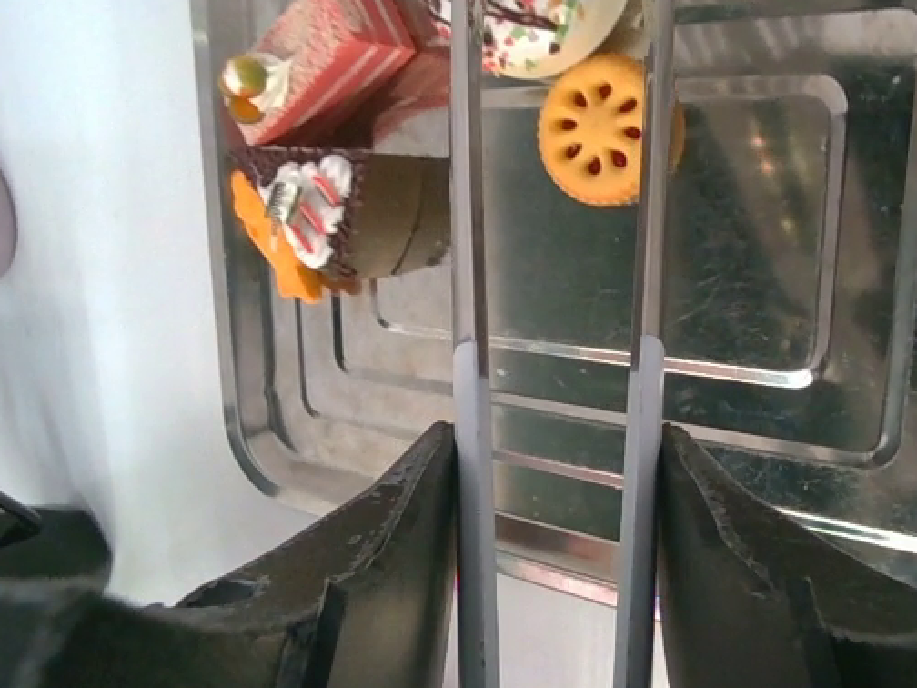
Cutting a strip off one side of this photo to lose the orange biscuit but keep the red striped cake, which side should I cut, left or right?
right
Suppose the orange biscuit gets towed away from the red striped cake. Which side of the orange biscuit is at the front, right or left?
right
Which side of the frame should the arm head for if it wants to avoid the steel tray seen at [739, 293]: left or right?
left
